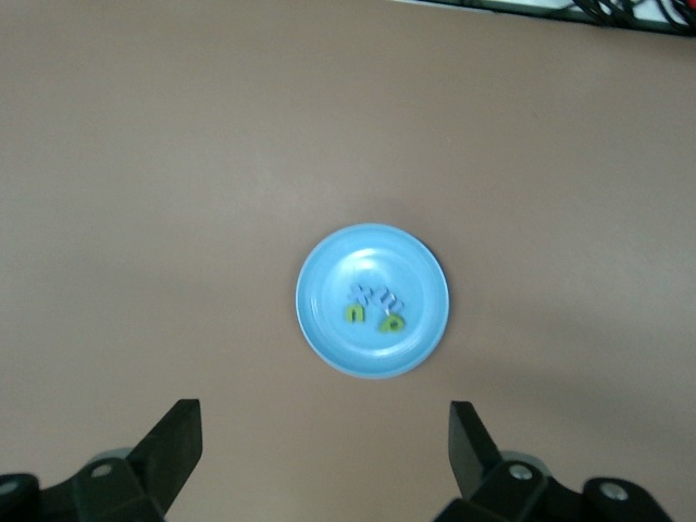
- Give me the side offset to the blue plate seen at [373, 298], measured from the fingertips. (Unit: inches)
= 1.5 right
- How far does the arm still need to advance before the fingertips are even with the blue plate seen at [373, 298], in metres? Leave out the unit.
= 0.399
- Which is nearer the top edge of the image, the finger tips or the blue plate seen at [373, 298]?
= the blue plate seen at [373, 298]
